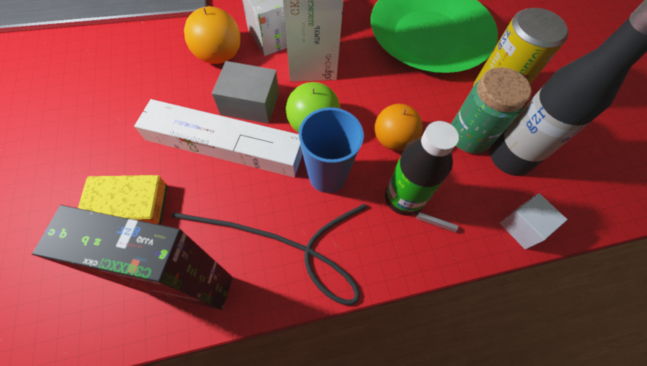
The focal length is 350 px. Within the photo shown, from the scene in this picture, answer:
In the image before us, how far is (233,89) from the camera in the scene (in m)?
0.453

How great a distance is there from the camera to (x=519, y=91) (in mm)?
387

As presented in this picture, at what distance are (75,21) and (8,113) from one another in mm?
179

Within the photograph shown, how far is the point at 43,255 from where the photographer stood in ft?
0.744

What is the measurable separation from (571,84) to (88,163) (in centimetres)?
56.1

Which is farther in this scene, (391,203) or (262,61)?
(262,61)

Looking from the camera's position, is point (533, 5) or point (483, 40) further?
point (533, 5)

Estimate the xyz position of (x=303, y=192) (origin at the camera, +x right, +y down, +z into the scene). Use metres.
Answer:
(-0.026, 0.012, 0.441)

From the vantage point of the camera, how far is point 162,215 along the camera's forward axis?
423 millimetres

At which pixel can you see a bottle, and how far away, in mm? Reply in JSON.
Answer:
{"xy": [422, 169], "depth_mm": 337}

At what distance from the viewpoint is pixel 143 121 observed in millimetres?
441

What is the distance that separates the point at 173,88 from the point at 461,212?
438 mm

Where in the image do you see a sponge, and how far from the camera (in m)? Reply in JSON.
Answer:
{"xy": [126, 197], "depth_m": 0.401}

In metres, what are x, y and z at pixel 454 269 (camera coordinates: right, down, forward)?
(0.153, 0.101, 0.404)

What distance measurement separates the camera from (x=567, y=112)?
346 mm

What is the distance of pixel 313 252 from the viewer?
0.402 m

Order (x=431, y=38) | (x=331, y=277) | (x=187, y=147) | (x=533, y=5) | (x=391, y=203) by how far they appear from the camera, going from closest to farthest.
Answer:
1. (x=331, y=277)
2. (x=391, y=203)
3. (x=187, y=147)
4. (x=431, y=38)
5. (x=533, y=5)

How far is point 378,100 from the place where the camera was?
509mm

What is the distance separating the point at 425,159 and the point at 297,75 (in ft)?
0.862

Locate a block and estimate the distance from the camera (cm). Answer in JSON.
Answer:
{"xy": [246, 92], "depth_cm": 45.1}
